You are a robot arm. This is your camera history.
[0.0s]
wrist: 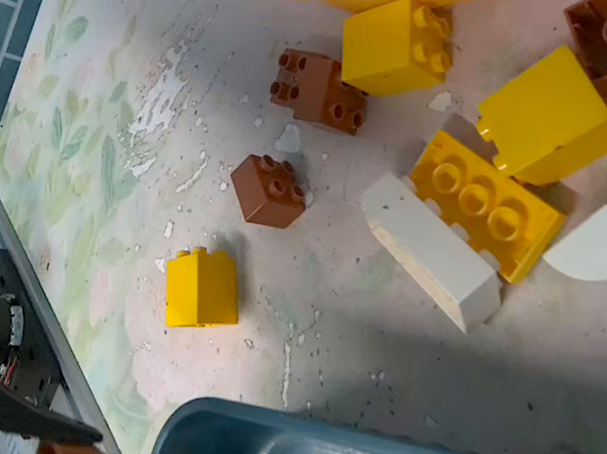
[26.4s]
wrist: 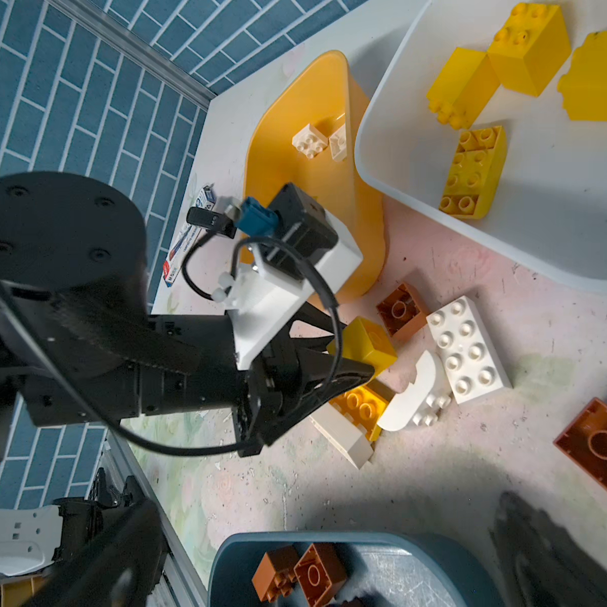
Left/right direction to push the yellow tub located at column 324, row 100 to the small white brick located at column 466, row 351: right.
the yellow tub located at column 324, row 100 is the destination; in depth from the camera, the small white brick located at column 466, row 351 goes farther
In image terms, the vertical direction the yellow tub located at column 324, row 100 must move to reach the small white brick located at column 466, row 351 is down.
